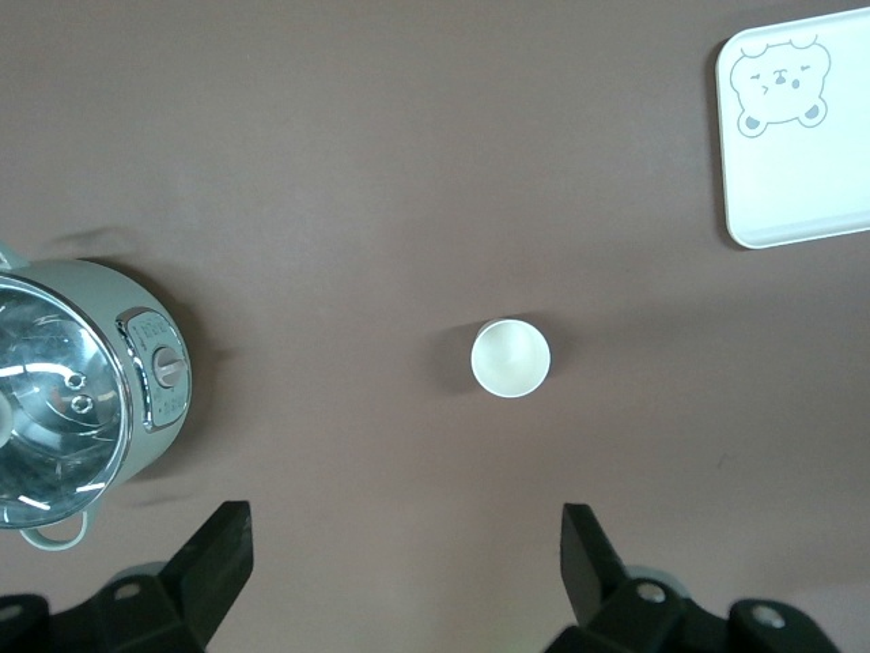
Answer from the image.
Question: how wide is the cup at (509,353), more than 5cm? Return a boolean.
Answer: True

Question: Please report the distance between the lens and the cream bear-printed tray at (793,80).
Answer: 54.3cm

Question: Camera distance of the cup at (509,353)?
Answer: 59.2cm

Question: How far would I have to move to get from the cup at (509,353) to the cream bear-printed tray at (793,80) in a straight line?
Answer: 40.9cm

